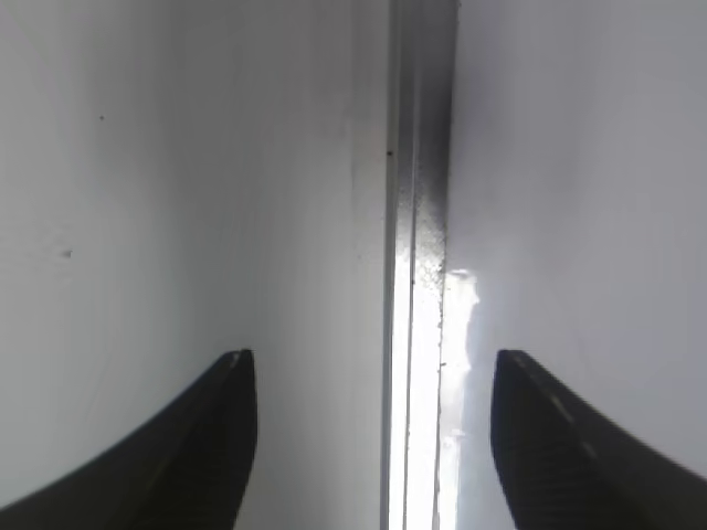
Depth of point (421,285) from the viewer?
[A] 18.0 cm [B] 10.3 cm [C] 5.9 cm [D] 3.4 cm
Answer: [A]
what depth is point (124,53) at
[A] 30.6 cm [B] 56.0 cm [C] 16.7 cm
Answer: [C]
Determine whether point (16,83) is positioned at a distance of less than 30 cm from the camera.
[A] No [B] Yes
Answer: [B]
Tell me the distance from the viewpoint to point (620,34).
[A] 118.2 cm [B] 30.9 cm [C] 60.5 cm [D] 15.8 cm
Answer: [D]
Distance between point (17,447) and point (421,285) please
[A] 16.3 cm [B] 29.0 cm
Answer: [A]
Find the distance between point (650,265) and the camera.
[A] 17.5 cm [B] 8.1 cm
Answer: [A]
